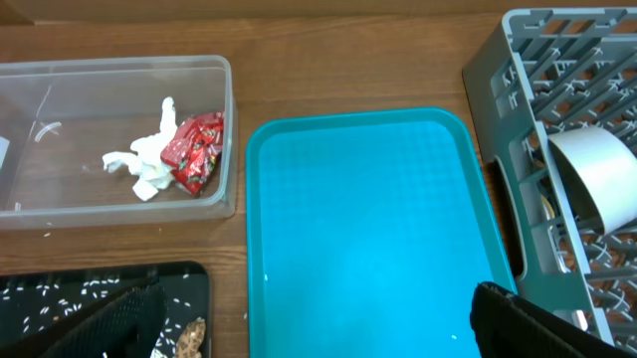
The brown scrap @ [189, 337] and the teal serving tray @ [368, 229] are 9.1 inches apart.
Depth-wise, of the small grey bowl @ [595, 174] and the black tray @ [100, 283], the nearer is the small grey bowl.
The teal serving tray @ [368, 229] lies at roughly 15.9 inches from the camera.
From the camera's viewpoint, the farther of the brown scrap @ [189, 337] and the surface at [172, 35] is the surface at [172, 35].
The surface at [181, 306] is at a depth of 14.5 inches.
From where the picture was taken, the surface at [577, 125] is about 17.5 inches away.
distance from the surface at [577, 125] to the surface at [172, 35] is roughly 24.5 inches
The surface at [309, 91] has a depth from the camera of 19.0 inches.
